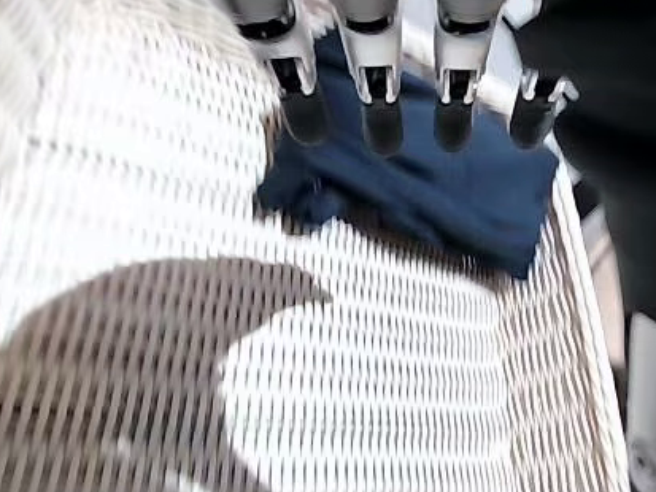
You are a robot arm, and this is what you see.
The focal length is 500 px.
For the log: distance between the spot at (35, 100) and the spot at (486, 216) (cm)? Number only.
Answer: 25.5
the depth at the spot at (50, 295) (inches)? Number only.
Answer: 9.1
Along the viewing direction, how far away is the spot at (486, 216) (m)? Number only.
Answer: 0.327
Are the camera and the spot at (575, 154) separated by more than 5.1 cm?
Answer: Yes
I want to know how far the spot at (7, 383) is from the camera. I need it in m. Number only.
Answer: 0.212
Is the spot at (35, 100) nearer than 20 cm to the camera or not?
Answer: No
